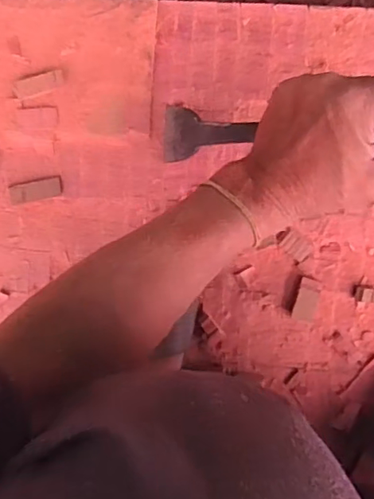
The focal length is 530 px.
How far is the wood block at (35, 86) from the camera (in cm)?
48.6
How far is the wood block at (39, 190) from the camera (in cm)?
51.4
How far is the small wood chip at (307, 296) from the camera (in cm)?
50.3
